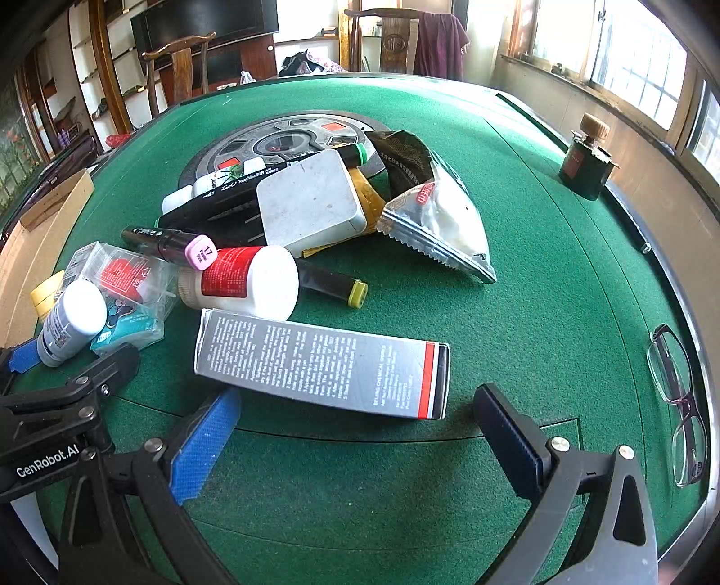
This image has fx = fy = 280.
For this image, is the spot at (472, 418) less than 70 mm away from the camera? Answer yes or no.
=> no
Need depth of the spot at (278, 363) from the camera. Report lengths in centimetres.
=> 9.0 cm
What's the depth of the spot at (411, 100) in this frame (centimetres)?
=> 34.6 cm
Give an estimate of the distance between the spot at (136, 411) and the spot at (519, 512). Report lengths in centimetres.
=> 19.1 cm
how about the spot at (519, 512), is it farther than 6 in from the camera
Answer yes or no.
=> no
